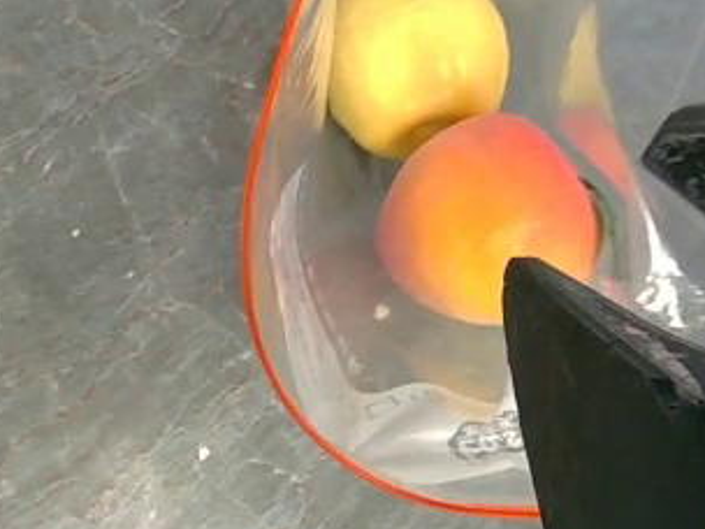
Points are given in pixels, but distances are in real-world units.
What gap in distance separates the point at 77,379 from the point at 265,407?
0.250ft

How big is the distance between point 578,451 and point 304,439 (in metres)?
0.260

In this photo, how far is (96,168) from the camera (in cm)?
33.5

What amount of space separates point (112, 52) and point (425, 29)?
0.399 ft

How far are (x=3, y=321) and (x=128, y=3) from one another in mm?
133

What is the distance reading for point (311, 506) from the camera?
1.214ft

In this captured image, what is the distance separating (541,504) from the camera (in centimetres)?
13.6

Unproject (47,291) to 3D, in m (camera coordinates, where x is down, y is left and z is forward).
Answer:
(0.010, 0.111, 0.323)

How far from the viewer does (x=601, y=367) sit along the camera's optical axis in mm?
112

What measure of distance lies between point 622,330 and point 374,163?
0.906 ft

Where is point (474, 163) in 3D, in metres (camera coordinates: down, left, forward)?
(-0.034, -0.040, 0.305)

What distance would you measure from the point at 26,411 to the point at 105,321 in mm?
42

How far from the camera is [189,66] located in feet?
1.175

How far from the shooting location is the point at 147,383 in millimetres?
339

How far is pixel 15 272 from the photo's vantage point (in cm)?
31.7

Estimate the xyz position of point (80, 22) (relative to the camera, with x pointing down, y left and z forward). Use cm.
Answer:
(-9.4, 10.6, 33.6)

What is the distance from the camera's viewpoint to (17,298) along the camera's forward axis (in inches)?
12.47

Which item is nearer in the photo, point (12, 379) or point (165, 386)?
point (12, 379)

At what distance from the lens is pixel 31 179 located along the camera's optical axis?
1.058 feet

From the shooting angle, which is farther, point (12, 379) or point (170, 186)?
point (170, 186)
